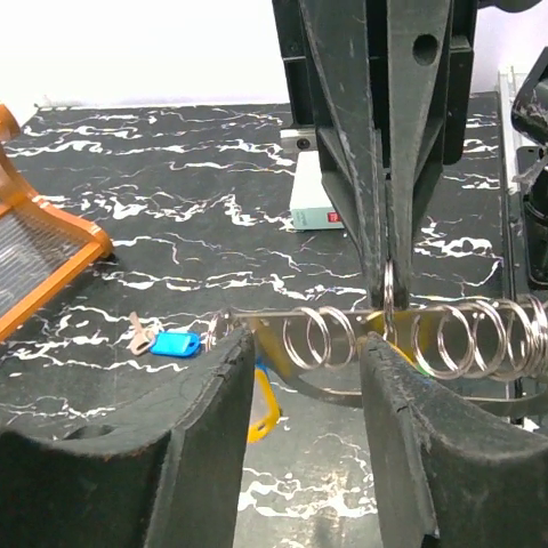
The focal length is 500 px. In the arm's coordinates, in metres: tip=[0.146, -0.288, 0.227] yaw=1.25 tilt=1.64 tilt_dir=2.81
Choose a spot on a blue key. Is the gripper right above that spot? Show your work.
Blue key: pixel (175, 345)
Where the gripper would land: (354, 544)
Offset right in the picture ≈ -0.145 m
Offset up in the picture ≈ 0.160 m
Picture right, in the arm's axes = (cos(yaw), sin(yaw)) = (cos(1.25), sin(1.25)) = (0.315, 0.949)
Picture up, in the arm's axes = (-sin(yaw), cos(yaw)) = (-0.949, 0.315)
Move = offset right · picture right + offset up · picture up = -0.145 · (0.315, 0.949) + 0.160 · (-0.949, 0.315) = (-0.198, -0.087) m
New position = tip + move = (0.146, -0.288) + (-0.198, -0.087) = (-0.052, -0.375) m
Length of the move = √((-0.198)² + (-0.087)²) = 0.216 m
Lined up (within 0.02 m)? 0.216 ≥ 0.02, so no
